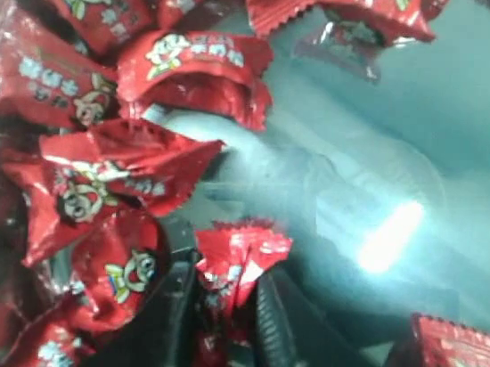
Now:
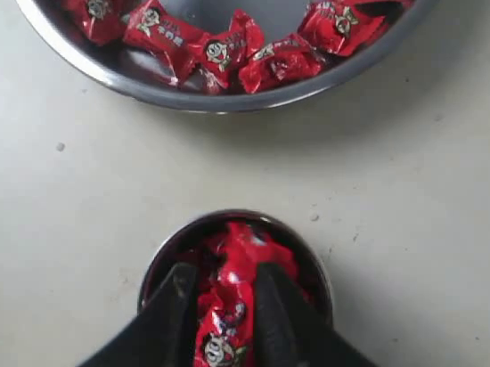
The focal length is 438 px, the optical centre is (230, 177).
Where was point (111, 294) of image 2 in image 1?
out of view
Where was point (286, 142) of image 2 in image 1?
out of view
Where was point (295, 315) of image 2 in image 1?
on the gripper
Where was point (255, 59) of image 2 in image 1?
out of view
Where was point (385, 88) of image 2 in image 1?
out of view
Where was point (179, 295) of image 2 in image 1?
on the gripper
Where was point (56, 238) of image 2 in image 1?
out of view
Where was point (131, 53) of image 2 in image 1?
out of view
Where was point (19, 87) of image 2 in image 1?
out of view
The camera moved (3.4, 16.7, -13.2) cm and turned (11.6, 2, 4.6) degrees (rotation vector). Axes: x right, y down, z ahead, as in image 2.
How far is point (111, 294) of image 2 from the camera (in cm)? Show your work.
Same point in image 1: out of view, so can't triangulate
Depth ~ 22.8 cm
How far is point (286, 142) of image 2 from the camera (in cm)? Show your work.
Same point in image 1: out of view, so can't triangulate
Depth ~ 23.3 cm
